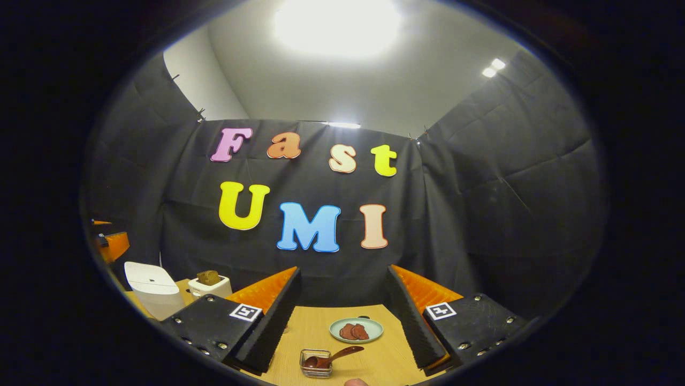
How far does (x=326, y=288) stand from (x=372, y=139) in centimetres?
125.3

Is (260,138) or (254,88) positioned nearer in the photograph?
(260,138)

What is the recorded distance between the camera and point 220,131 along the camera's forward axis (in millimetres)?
1083

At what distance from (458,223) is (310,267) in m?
0.90

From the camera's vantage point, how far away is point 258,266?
0.86 metres

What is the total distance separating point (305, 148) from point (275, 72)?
1863mm

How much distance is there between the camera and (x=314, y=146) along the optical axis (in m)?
1.19

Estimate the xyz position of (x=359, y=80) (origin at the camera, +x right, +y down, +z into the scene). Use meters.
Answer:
(0.207, -1.782, 1.871)

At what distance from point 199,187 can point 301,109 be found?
92.46 inches

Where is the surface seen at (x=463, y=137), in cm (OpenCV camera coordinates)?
(75.6, -41.4, 84.0)

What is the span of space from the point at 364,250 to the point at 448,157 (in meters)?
0.88

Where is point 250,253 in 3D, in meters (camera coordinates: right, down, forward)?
(-0.561, 0.397, 0.872)

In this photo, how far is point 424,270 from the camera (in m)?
0.88

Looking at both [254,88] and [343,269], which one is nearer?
[343,269]

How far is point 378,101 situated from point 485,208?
2318 millimetres

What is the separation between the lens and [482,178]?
695 millimetres

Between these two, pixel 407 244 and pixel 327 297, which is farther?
pixel 407 244

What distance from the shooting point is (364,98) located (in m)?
2.21

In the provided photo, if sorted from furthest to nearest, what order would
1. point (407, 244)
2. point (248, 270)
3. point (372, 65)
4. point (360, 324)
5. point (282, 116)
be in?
point (282, 116) > point (372, 65) > point (407, 244) > point (248, 270) > point (360, 324)

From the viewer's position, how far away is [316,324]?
0.54 m

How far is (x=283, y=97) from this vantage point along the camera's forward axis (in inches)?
90.42

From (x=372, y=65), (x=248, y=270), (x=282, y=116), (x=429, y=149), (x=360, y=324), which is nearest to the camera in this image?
(x=360, y=324)

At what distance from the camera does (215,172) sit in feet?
3.18
